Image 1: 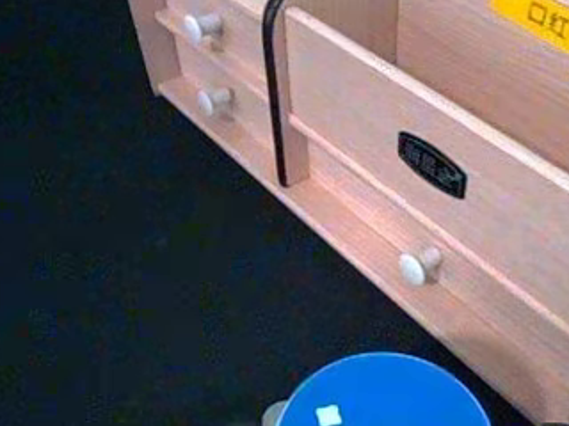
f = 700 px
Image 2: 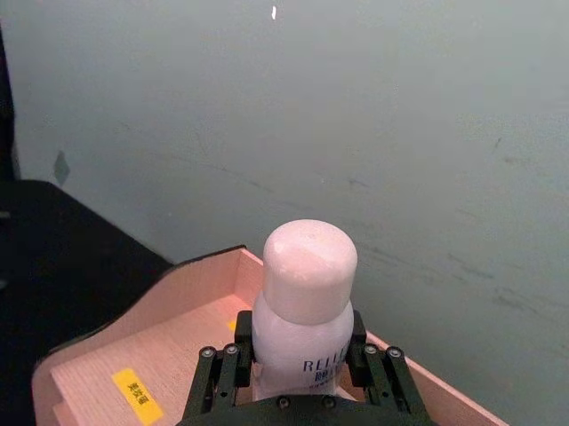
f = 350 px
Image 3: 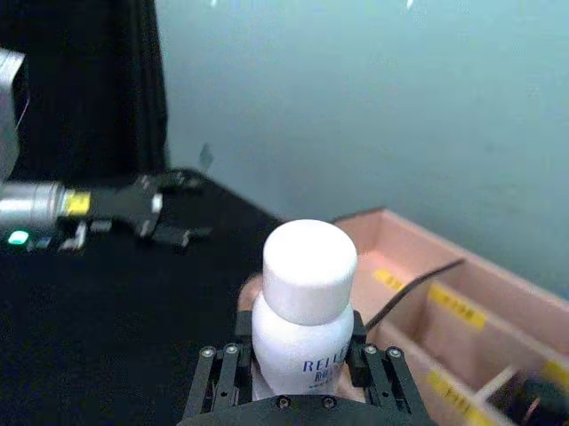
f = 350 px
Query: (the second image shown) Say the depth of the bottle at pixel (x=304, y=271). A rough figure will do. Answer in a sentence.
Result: It's about 12 centimetres away.
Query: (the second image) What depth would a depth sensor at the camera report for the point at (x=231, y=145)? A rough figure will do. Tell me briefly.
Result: About 43 centimetres from the camera.
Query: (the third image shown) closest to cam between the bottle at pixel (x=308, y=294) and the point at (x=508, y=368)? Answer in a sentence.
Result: The closer one is the bottle at pixel (x=308, y=294).
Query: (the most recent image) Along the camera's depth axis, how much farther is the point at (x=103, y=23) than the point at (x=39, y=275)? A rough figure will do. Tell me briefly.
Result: Close to 37 centimetres.
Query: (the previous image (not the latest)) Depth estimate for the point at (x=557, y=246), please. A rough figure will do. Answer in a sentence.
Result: The camera is 26 centimetres from the point at (x=557, y=246).
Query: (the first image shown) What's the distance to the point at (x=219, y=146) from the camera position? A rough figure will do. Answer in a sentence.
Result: It's roughly 34 centimetres from the lens.
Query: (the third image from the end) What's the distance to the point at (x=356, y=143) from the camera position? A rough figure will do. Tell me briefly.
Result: 25 centimetres from the camera.
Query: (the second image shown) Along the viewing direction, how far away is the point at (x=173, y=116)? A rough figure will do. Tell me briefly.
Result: Estimated at 48 centimetres.
